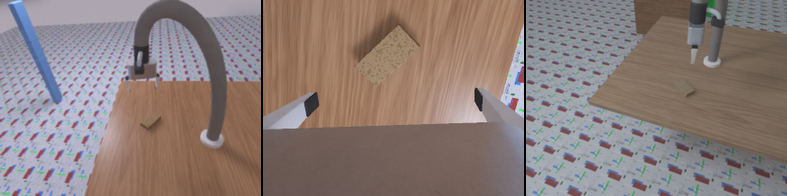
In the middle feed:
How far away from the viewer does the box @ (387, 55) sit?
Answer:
32.4 cm.
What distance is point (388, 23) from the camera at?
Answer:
32.3 cm.
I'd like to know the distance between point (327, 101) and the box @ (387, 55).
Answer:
15.1 cm.
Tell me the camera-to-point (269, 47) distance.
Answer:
36.7 cm.
